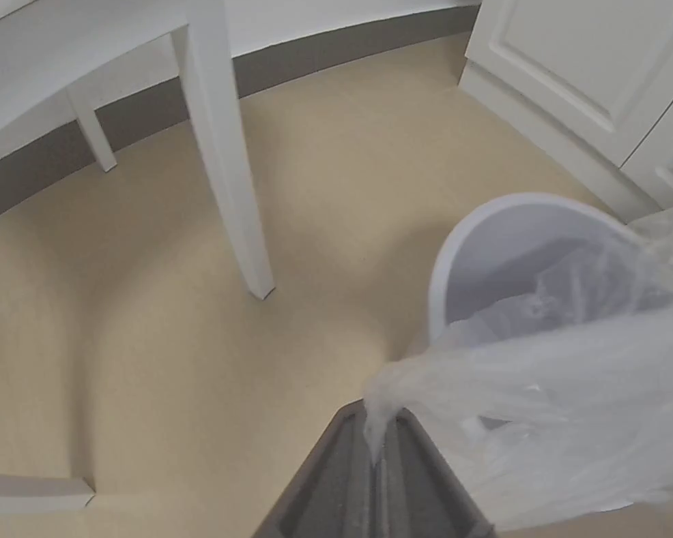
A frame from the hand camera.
### Of point (503, 73) and point (168, 368), which lies nearer to the camera?
Point (168, 368)

### Checking: how far is point (86, 363) from my camera right now (cm)?
About 39.2 centimetres

### Compute the norm of the vector from point (86, 363) to point (235, 371). In cm, please.
About 19.5 centimetres

### At what distance from the camera does point (241, 384) appear (cm)?
About 40.1 centimetres

### how far point (377, 148) from point (168, 368)
In cm, please.
About 47.7 centimetres

